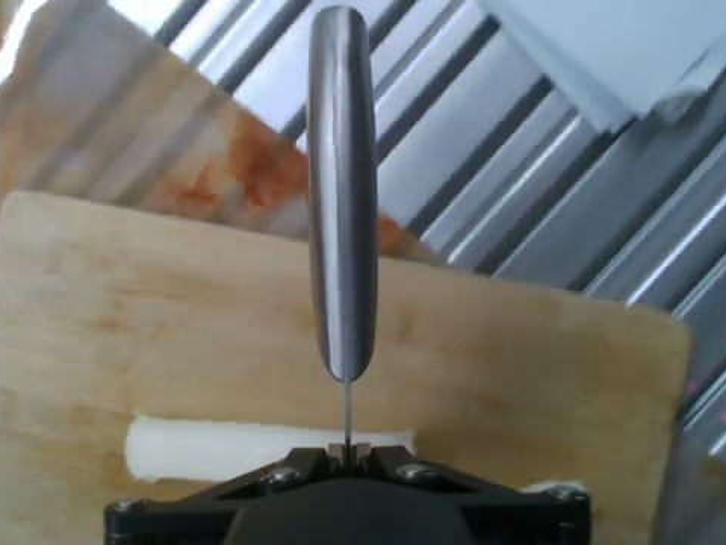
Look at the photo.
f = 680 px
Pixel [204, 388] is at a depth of 32.2 centimeters.
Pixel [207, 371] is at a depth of 32.2 centimeters.
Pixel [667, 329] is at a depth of 32.1 centimeters.
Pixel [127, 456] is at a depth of 32.0 centimeters.
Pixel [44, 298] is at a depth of 32.1 centimeters.
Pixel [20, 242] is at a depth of 32.1 centimeters.
